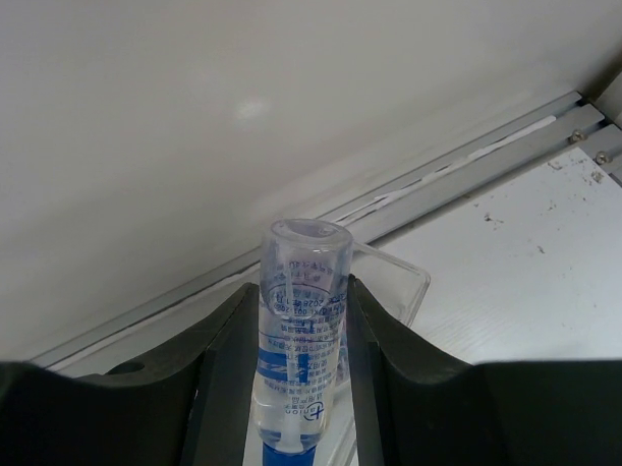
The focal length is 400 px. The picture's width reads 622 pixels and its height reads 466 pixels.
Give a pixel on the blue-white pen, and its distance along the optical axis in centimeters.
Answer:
[300, 327], 14.0 centimeters

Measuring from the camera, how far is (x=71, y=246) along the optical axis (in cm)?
21.7

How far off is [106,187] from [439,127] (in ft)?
0.763

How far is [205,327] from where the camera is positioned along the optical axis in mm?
99

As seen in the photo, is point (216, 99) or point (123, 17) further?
point (216, 99)

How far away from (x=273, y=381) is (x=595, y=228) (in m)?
0.299

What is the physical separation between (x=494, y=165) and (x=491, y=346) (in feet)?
0.525

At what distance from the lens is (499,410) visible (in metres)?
0.031

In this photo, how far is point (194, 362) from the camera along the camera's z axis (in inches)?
2.99

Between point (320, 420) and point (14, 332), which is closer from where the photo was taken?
point (320, 420)

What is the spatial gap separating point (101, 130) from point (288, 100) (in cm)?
8.6

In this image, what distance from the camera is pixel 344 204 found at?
34.2 centimetres

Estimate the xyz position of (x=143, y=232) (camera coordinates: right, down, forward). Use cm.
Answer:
(-9.9, 0.0, 23.7)

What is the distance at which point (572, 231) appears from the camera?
31.3 centimetres

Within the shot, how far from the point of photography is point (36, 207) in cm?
18.2

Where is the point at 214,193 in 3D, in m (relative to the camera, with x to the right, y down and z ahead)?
(-0.057, -0.023, 0.238)

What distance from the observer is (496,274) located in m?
0.303

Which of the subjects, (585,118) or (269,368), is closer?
(269,368)

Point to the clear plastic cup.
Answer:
(402, 280)
